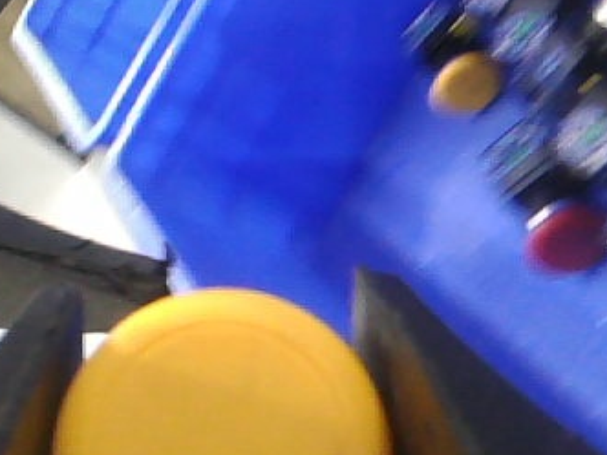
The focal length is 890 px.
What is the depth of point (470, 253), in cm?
50.1
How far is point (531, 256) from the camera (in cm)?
43.9
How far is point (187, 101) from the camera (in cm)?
55.8
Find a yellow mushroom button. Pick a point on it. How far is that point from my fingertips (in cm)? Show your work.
Where the fingertips would meet: at (218, 348), depth ~ 11.7 cm
Yellow mushroom button: at (225, 433), depth ~ 9.7 cm
Ahead = object depth - fingertip depth = 9.7 - 11.7 = -2.0 cm
Right of the fingertips ~ 0.1 cm
Down from the fingertips ~ 0.4 cm
Total distance = sqrt(ahead**2 + right**2 + down**2) = sqrt((-2.0)**2 + 0.1**2 + 0.4**2) = 2.0 cm
